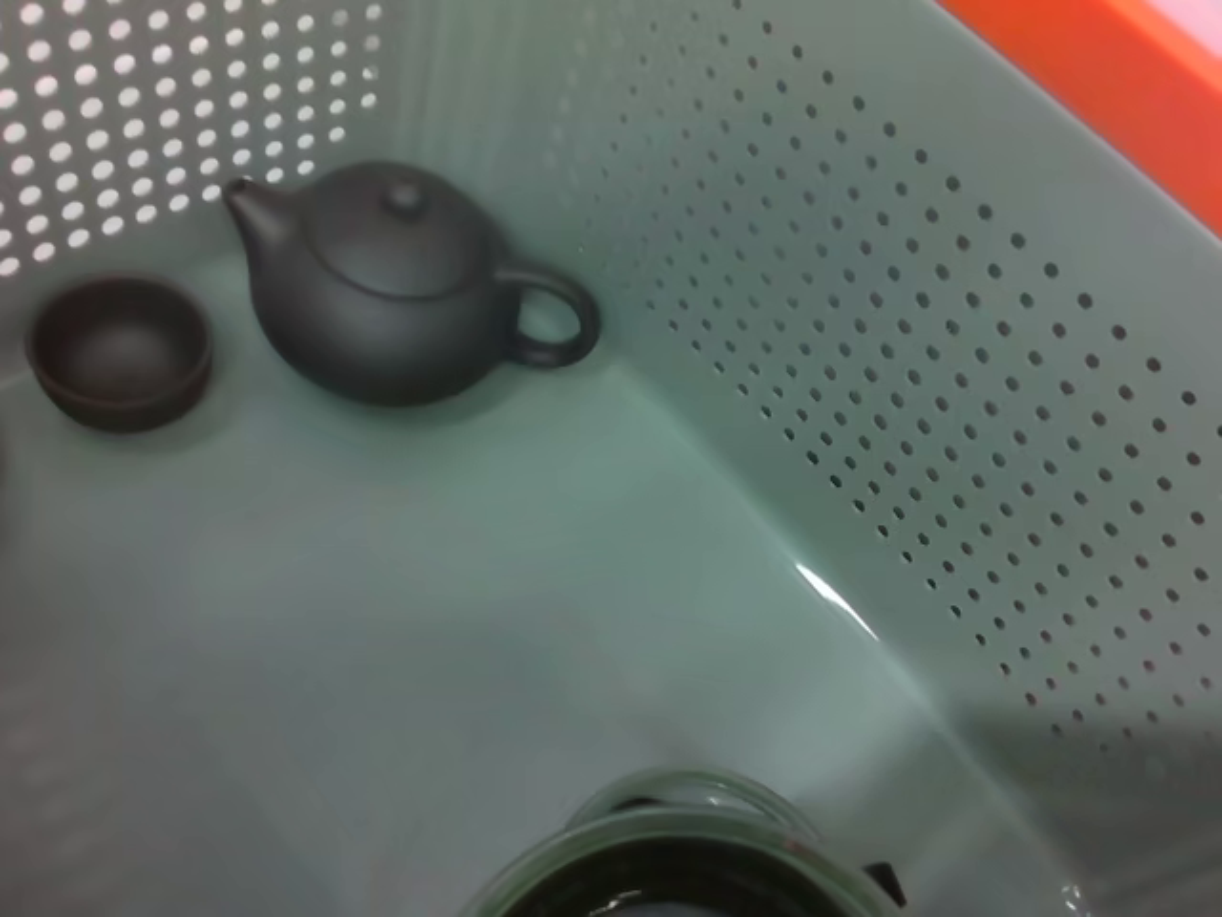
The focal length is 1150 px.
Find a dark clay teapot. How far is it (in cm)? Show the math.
Pixel: (388, 287)
Endpoints: (400, 164), (430, 399)
Span in the image = √((430 − 400)² + (399 − 164)²) = 237 px
Actual span ≈ 6.8 cm
Distance from the camera = focal length × actual span / span in the image = 1150 × 6.8 / 237 = 33.0 cm
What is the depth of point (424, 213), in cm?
32.5
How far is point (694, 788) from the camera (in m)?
0.304
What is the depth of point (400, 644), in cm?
31.2
